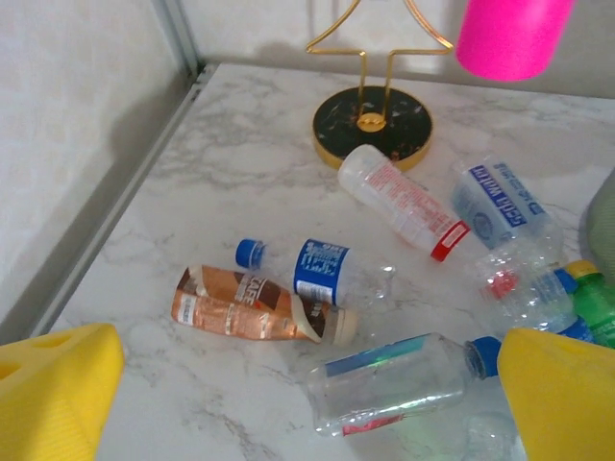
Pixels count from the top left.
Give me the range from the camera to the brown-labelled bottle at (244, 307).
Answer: 12.7 inches
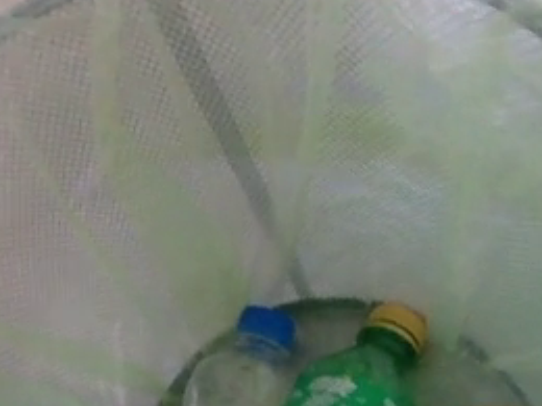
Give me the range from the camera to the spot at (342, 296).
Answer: 17.8 inches
